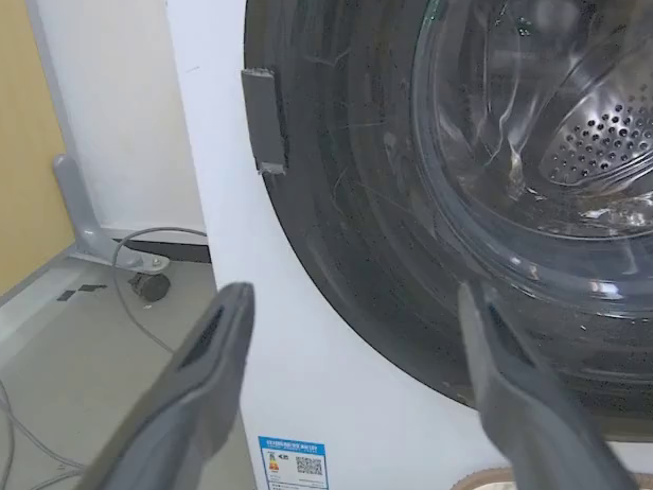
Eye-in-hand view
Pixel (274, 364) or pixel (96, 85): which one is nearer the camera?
pixel (274, 364)
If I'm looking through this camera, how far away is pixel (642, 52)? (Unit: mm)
321
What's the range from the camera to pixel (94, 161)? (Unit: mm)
1059
